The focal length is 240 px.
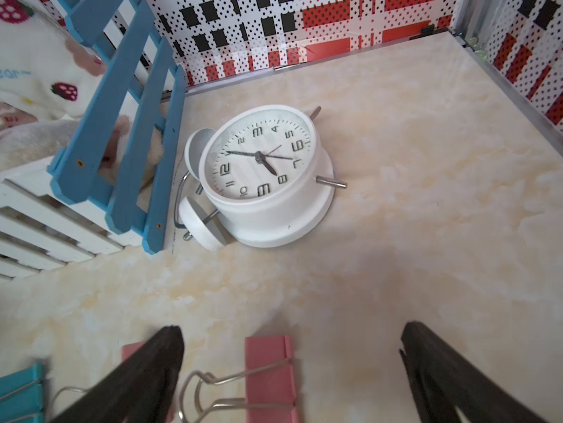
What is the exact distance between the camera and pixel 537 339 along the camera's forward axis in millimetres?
134

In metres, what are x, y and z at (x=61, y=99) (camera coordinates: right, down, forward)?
(-0.300, -0.142, 0.330)

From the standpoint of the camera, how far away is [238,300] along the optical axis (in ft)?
0.616

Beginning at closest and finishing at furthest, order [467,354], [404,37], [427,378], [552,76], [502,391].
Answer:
[502,391] → [427,378] → [467,354] → [552,76] → [404,37]

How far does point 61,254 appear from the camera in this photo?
0.227m

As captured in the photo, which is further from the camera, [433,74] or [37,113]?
[37,113]

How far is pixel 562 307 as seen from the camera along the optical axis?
0.454 feet

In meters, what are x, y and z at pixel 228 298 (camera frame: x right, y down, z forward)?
(-0.042, 0.064, 0.191)

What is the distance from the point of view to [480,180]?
0.625 ft

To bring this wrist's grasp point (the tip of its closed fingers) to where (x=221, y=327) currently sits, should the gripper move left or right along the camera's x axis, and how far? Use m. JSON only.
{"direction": "left", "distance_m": 0.049}

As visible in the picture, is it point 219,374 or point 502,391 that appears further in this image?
point 219,374

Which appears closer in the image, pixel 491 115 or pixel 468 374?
pixel 468 374

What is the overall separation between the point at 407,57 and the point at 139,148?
329 mm

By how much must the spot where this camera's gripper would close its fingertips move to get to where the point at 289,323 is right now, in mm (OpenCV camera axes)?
(2, 25, 75)

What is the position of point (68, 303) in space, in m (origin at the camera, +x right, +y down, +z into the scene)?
(-0.194, 0.078, 0.223)

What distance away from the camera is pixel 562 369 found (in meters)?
0.126

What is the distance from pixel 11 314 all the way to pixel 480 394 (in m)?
0.355

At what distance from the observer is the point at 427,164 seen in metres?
0.209

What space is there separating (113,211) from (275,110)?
14.8 centimetres

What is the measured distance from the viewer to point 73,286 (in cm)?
23.2

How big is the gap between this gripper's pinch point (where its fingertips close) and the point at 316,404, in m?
0.079

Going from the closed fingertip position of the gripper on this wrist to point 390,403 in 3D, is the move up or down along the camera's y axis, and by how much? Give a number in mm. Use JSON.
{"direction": "down", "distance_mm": 54}

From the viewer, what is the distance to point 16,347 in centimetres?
21.3

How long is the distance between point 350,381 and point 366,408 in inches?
0.57

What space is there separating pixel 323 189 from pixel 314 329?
0.317 ft

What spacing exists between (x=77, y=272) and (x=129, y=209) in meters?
0.105

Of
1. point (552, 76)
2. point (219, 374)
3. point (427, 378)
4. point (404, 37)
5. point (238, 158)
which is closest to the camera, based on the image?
point (427, 378)
